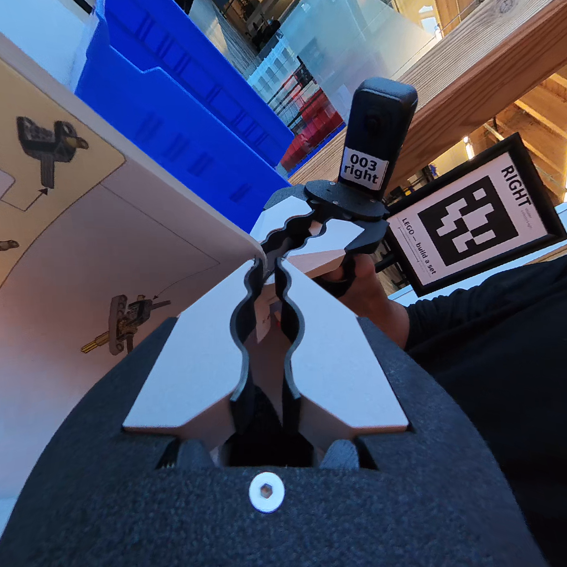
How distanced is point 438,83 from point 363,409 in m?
0.89

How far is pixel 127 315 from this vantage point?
0.524ft

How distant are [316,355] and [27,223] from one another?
0.446ft

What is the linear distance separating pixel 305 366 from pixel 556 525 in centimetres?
36.6

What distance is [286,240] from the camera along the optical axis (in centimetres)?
22.5

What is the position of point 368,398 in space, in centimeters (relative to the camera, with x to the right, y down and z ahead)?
(2.1, 2.9, 7.0)

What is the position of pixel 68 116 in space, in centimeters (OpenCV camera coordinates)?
(-7.1, -5.5, 9.4)

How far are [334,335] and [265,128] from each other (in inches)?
17.03

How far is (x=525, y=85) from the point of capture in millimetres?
725

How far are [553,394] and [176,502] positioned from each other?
1.379ft

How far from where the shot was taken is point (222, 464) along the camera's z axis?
0.583 feet

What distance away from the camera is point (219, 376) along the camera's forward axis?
0.243 feet

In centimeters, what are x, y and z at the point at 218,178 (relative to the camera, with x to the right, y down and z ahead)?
(-5.8, -9.3, 25.8)

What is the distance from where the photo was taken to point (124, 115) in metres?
0.20

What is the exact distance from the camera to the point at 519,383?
1.128 ft

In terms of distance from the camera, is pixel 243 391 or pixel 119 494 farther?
pixel 243 391

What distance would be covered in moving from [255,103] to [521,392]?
0.49 m

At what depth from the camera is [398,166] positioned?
0.82 m

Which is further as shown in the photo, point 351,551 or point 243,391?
point 243,391

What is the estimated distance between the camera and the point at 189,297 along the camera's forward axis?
0.538ft
